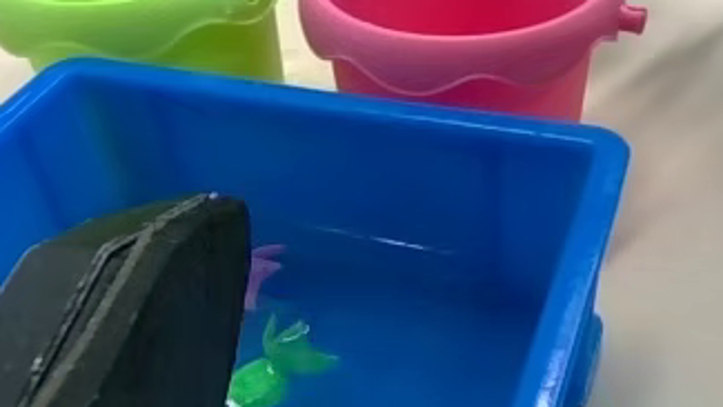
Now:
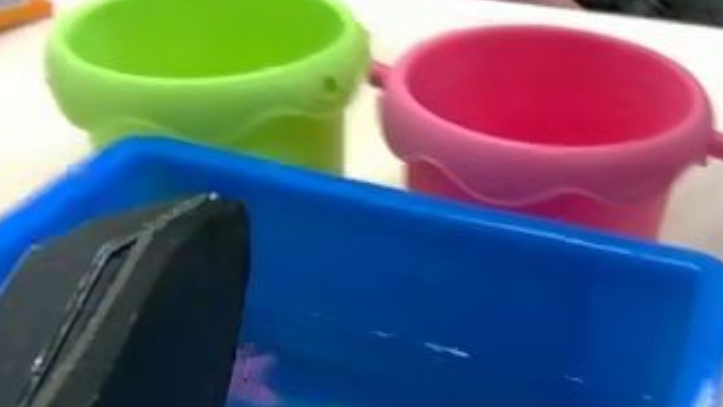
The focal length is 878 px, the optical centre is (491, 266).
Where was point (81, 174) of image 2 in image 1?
[20, 102]
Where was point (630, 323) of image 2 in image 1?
[539, 198]
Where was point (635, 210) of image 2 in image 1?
[540, 89]
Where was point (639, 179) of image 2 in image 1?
[546, 59]
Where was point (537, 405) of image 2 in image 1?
[465, 280]
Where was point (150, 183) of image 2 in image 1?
[86, 104]
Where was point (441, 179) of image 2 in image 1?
[357, 75]
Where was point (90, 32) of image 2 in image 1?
out of view
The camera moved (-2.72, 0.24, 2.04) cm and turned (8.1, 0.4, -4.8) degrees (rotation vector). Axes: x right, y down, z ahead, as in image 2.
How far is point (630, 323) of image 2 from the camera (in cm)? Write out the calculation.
Match in image 1: (539, 198)
Lens distortion: small
With the camera's turn undone = (539, 198) rotated by (-8.1, -0.4, 4.8) degrees = (533, 326)
Shift in x = 533 − 630 = -97 px
Pixels from centre = 533 − 491 = 42 px
Depth = (focal length × move right − pixels from centre × move ahead) / shift = (878 × (-2.72) − 42 × 2.04) / (-97) = (-2388.16 − 85.68) / (-97) = -2473.84 / (-97) = 25.5 cm
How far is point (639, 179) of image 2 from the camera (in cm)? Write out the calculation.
Match in image 1: (546, 59)
Lens distortion: small
With the camera's turn undone = (546, 59) rotated by (-8.1, -0.4, 4.8) degrees = (550, 191)
Shift in x = 550 − 639 = -89 px
Pixels from centre = 550 − 491 = 59 px
Depth = (focal length × move right − pixels from centre × move ahead) / shift = (878 × (-2.72) − 59 × 2.04) / (-89) = (-2388.16 − 120.36) / (-89) = -2508.52 / (-89) = 28.2 cm
